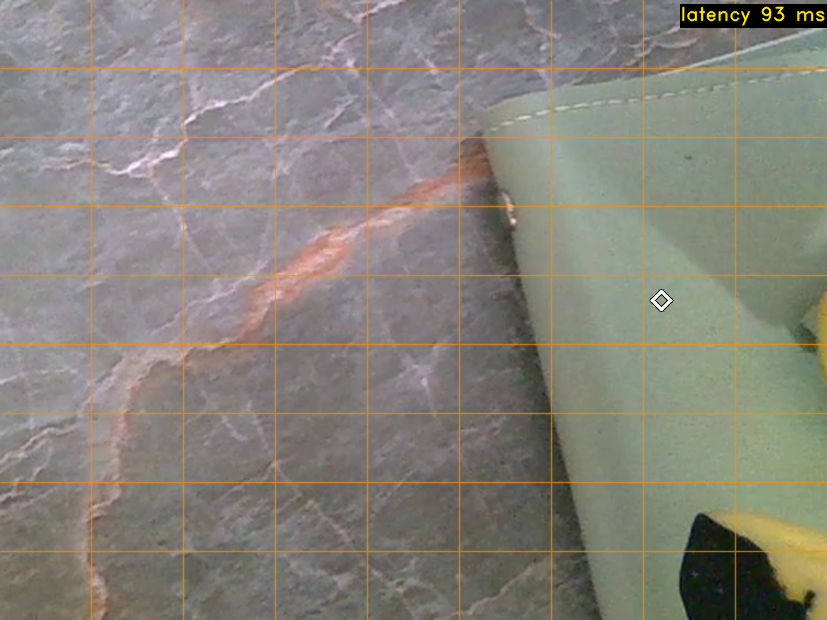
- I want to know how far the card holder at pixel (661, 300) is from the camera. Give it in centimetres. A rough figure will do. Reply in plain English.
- In this image, the depth of the card holder at pixel (661, 300) is roughly 11 cm.
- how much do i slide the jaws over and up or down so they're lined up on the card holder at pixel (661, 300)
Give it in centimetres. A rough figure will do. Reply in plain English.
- For a straight-on approach to the card holder at pixel (661, 300), shift the end effector 5 cm right and 2 cm up.
